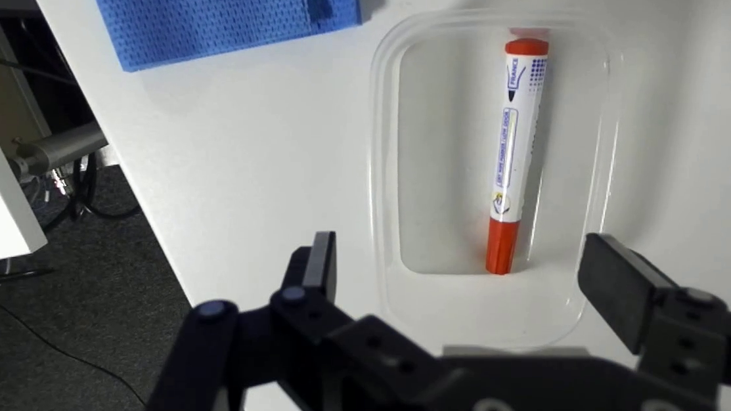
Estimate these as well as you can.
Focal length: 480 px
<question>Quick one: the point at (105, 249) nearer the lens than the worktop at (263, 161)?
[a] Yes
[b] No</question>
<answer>[b] No</answer>
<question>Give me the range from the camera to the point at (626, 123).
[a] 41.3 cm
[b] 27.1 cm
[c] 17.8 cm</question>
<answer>[b] 27.1 cm</answer>
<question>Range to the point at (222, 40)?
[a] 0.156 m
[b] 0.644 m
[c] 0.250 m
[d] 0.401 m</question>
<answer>[c] 0.250 m</answer>
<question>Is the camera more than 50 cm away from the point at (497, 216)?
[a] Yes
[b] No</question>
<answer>[b] No</answer>
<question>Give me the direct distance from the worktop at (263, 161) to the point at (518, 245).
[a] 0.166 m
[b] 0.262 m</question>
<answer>[a] 0.166 m</answer>
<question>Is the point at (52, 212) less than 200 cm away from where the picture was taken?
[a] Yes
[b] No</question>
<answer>[a] Yes</answer>
